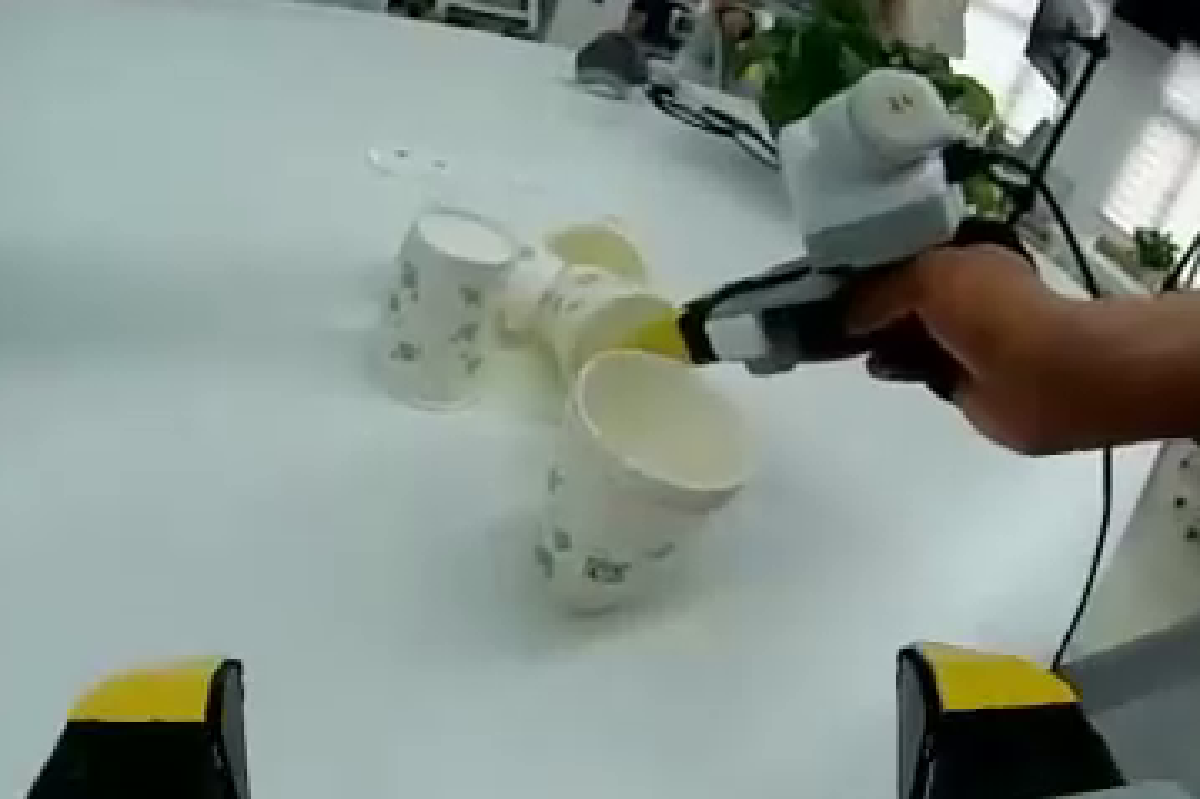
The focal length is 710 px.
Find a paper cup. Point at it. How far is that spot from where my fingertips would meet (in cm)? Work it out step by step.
Where the fingertips would meet: pixel (552, 607), depth ≈ 12.4 cm
Paper cup: pixel (596, 309), depth ≈ 36.2 cm
Forward = object depth - fingertip depth = 36.2 - 12.4 = 23.8 cm
Right of the fingertips ≈ 1.8 cm
Down from the fingertips ≈ -6.4 cm
Straight-line distance = √(forward² + right² + down²) = √(23.8² + 1.8² + (-6.4)²) = 24.7 cm
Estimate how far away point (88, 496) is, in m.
0.241
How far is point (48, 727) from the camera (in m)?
0.162
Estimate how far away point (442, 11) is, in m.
2.753
